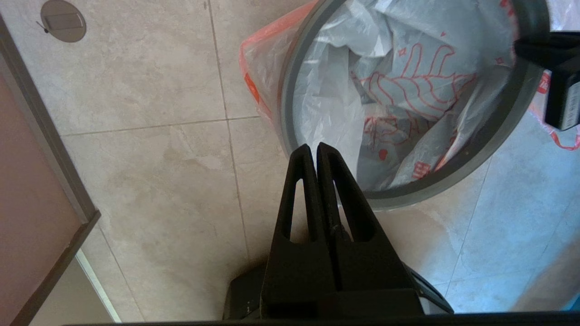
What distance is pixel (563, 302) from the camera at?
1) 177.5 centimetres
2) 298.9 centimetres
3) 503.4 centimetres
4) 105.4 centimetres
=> 4) 105.4 centimetres
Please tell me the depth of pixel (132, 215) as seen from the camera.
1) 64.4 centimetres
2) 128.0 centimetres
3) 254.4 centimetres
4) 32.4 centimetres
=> 1) 64.4 centimetres
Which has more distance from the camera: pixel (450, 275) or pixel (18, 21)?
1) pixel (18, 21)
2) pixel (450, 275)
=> 2) pixel (450, 275)
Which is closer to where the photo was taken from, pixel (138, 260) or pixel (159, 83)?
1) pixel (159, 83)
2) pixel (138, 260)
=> 1) pixel (159, 83)
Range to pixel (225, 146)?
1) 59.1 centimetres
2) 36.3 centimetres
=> 1) 59.1 centimetres
